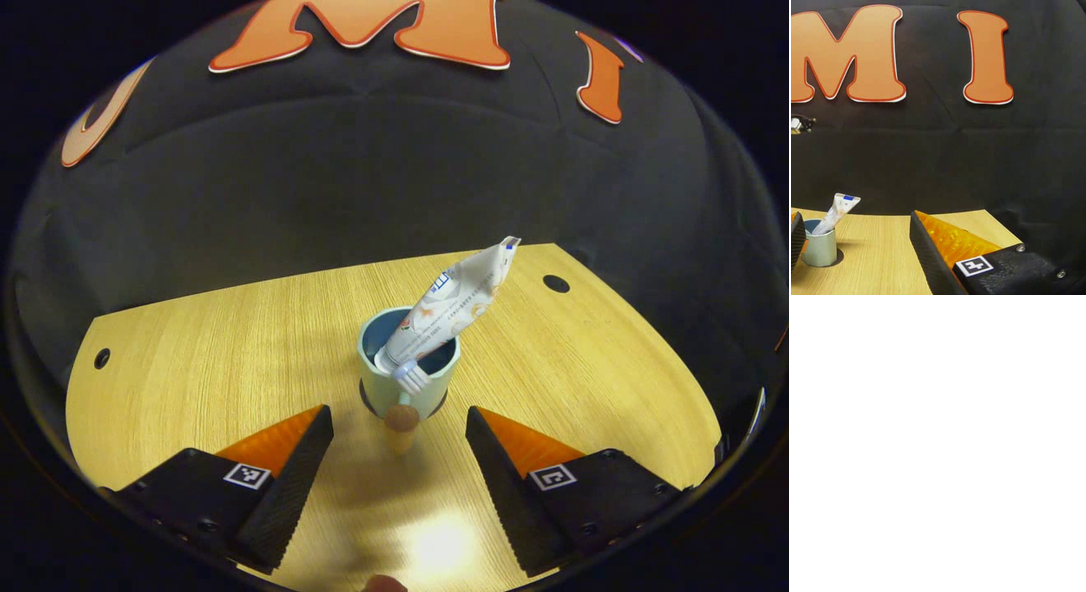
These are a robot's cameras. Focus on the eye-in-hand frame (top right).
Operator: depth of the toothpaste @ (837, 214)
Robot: 31.4 cm
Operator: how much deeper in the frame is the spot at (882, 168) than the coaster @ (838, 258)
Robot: 19.0 cm
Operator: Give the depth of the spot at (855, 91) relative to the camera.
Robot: 45.8 cm
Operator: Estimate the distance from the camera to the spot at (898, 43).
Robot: 45.5 cm
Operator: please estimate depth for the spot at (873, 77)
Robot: 45.9 cm
